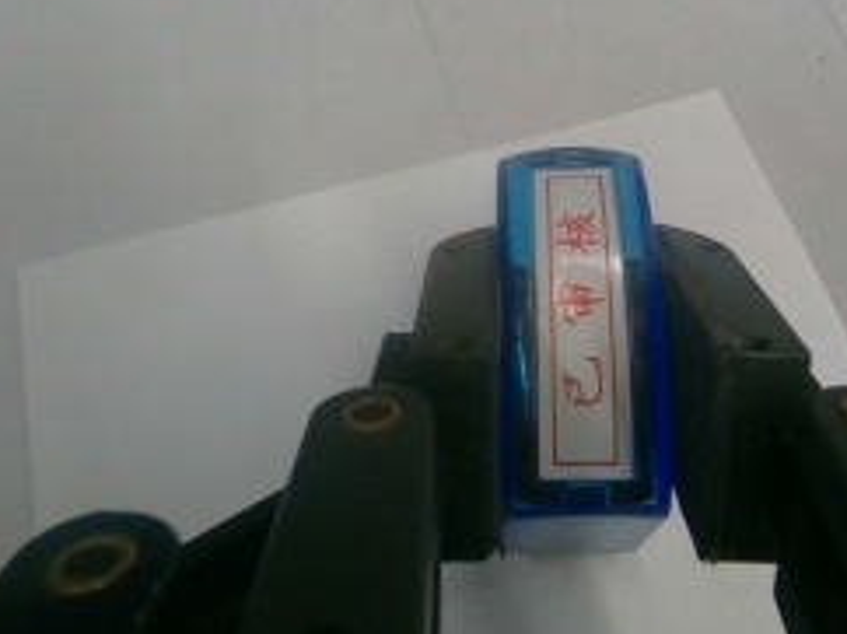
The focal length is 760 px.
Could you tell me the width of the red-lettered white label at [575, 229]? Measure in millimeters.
10 millimeters
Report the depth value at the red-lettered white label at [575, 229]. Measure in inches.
3.6 inches
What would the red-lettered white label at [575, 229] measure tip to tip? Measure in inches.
1.5 inches
